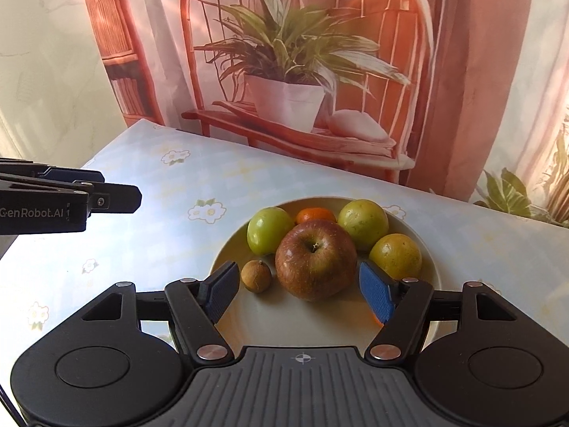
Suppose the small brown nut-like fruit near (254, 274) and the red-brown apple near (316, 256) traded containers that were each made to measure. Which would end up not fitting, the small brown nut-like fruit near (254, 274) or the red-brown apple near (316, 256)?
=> the red-brown apple
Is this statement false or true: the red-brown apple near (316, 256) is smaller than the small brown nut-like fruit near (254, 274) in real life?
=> false
